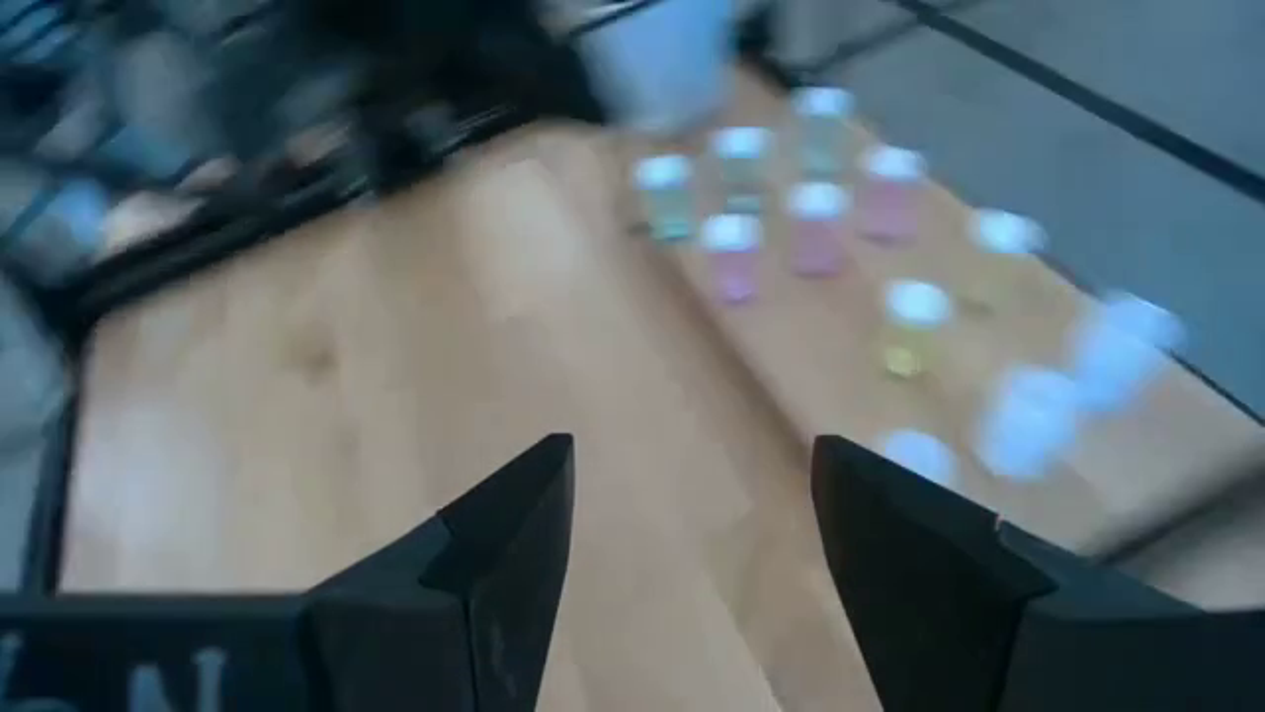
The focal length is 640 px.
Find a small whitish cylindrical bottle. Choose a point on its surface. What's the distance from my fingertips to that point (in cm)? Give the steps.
Where the fingertips would meet: at (692, 455), depth: about 10.9 cm
Small whitish cylindrical bottle: at (920, 305), depth: about 33.3 cm
Ahead = object depth - fingertip depth = 33.3 - 10.9 = 22.4 cm
Right of the fingertips: about 14.1 cm
Down from the fingertips: about -3.9 cm
Total distance = sqrt(ahead^2 + right^2 + down^2) = sqrt(22.4^2 + 14.1^2 + (-3.9)^2) = 26.8 cm
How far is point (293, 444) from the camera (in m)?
0.496
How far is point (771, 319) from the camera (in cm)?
42.3
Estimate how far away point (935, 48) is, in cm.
198.9
